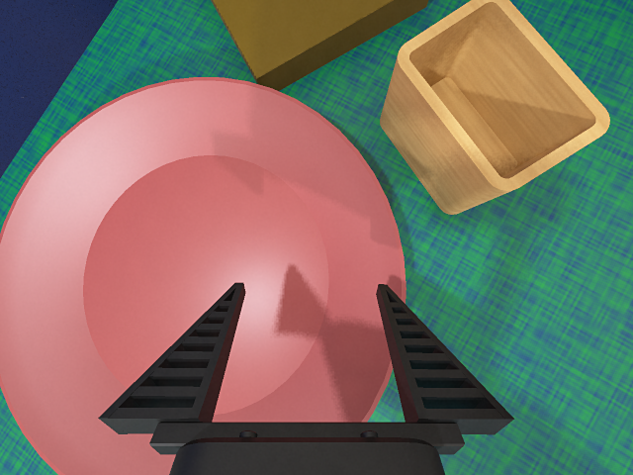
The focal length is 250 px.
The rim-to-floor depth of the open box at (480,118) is 2.0 inches.
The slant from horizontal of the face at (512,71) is 90 deg.
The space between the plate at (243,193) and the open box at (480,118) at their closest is 1.3 inches.
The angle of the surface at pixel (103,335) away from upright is 90 deg.
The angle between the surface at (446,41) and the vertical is 0 deg.
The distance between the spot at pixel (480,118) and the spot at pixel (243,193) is 6.8 inches.
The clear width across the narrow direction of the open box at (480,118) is 2.0 inches.
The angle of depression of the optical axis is 82 deg.
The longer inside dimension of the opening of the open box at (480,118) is 3.1 inches.
